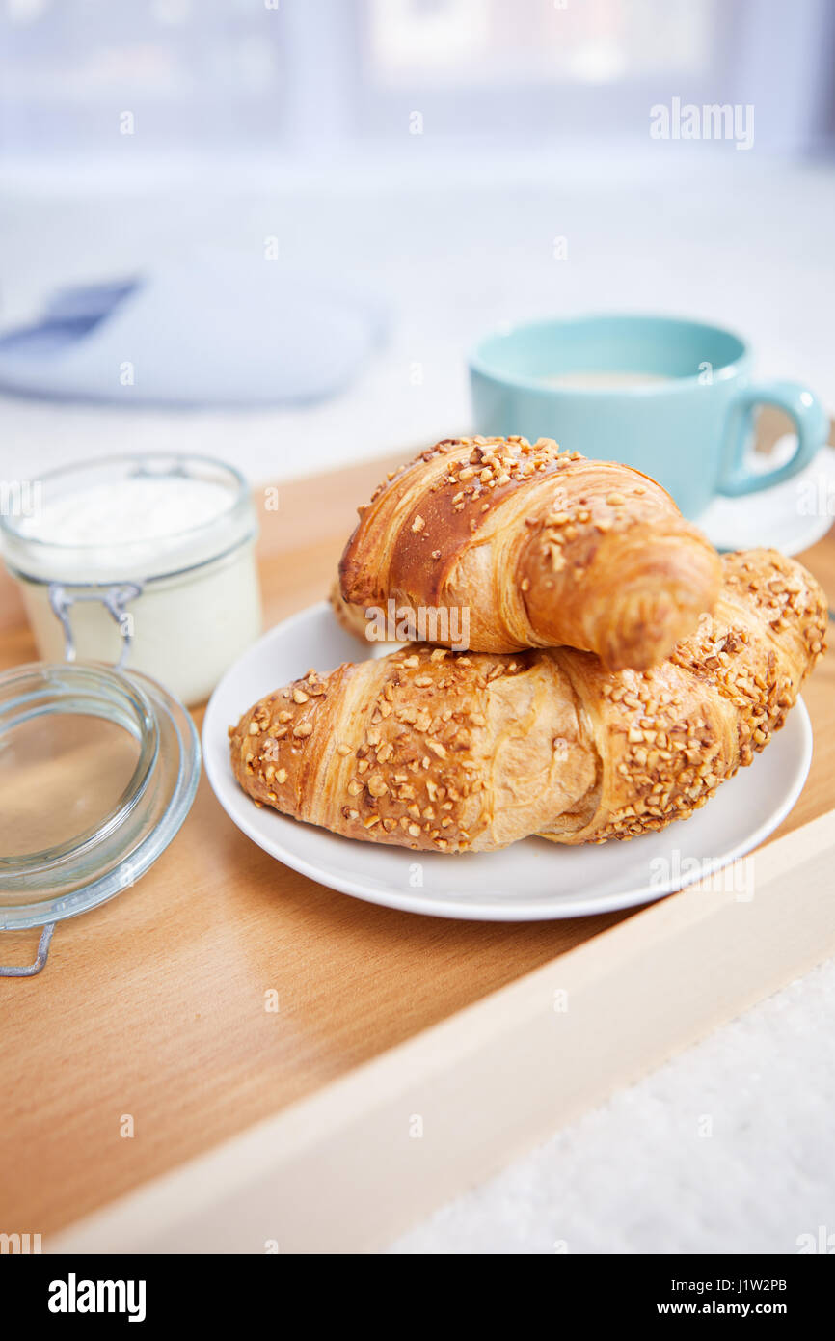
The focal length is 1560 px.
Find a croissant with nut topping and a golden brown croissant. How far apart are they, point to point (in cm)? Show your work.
Croissant with nut topping: pixel (539, 727), depth: about 43.4 cm
Golden brown croissant: pixel (532, 553), depth: about 42.1 cm
Offset across the image: about 4.8 cm
Depth offset = 43.4 - 42.1 = 1.3 cm
Straight-line distance = sqrt(offset across the image^2 + depth offset^2) = sqrt(4.8^2 + 1.3^2) = 5.0 cm
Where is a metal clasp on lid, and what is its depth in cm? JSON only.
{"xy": [107, 601], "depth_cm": 51.6}
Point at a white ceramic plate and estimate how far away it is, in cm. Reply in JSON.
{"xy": [502, 870], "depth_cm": 44.4}
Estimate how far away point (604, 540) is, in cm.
40.5
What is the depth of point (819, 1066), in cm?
41.5
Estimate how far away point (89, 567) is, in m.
0.515
